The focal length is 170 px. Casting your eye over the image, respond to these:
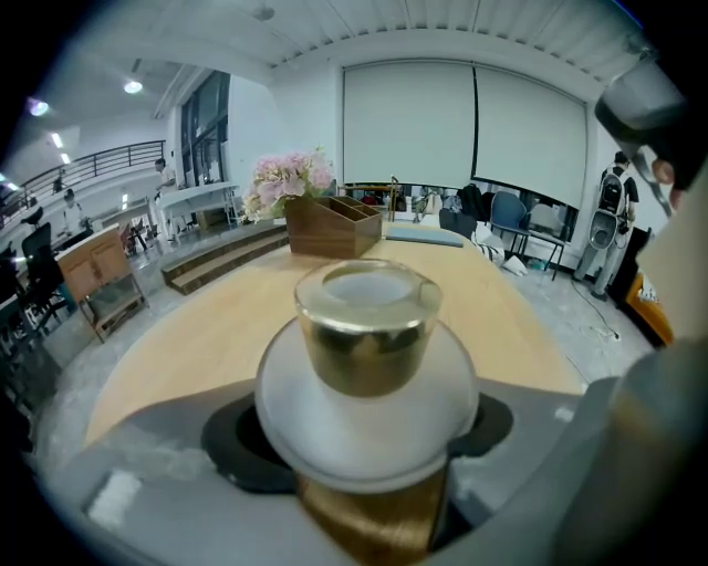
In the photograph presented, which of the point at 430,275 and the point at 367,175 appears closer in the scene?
the point at 430,275

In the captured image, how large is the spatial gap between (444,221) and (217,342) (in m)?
1.945

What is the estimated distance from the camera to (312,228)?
0.296 m

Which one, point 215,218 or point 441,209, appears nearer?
point 441,209

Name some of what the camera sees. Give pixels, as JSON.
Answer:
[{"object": "container", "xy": [365, 364]}]

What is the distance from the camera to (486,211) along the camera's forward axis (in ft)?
5.332

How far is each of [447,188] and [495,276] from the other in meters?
2.069

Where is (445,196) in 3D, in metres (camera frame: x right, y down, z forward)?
(1.085, -1.105, 1.774)

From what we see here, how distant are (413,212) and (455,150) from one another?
36.75 inches

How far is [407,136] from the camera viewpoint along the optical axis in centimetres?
156.4

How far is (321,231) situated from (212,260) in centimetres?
180.4

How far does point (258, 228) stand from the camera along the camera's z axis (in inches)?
82.80

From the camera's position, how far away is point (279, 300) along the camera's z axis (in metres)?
0.205

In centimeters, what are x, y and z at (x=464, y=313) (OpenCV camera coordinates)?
(12.9, 3.4, 18.0)

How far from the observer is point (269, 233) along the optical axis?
82.47 inches

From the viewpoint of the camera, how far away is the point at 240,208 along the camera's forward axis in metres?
2.404

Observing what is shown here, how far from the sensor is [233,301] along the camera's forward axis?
0.199 meters

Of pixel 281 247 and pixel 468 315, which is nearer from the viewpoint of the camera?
pixel 468 315
